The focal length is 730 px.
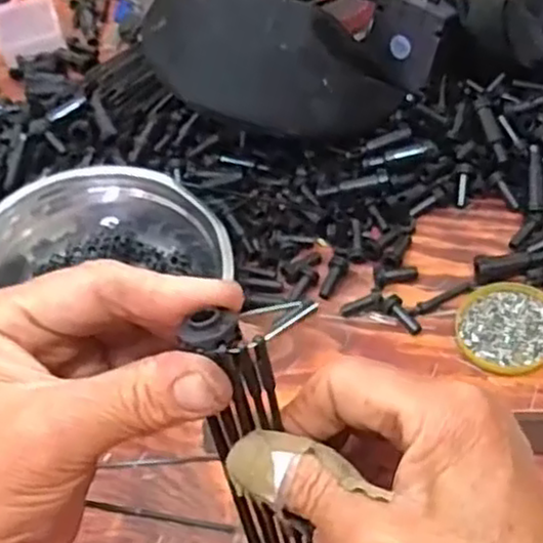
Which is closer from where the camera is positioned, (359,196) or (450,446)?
(450,446)

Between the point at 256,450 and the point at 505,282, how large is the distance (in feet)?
1.38

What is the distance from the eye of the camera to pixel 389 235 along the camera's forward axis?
66.0cm

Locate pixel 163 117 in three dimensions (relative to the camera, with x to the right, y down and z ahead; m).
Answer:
(-0.105, -0.153, 0.798)

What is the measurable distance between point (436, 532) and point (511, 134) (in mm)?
543

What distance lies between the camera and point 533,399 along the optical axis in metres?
0.52

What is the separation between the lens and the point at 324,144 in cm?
72.9

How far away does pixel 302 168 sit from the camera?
72.4cm

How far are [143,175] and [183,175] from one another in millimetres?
103

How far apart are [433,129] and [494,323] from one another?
22.4 centimetres

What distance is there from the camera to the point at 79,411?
23.1cm

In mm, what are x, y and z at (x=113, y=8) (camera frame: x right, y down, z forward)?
(-193, -329, 1024)

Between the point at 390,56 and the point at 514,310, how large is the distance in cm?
29.6

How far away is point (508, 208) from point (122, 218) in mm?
352

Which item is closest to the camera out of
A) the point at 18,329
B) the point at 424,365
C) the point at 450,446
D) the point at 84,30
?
the point at 450,446

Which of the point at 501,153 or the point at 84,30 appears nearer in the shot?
the point at 501,153

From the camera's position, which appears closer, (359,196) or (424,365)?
(424,365)

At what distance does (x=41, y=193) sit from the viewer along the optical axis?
2.136 ft

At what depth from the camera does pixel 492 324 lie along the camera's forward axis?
572mm

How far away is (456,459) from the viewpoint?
0.686ft

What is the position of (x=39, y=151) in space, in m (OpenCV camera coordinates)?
(-0.231, -0.118, 0.815)

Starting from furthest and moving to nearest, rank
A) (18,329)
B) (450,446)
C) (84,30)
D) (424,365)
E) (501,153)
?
(84,30), (501,153), (424,365), (18,329), (450,446)

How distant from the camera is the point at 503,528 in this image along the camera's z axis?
0.653 ft
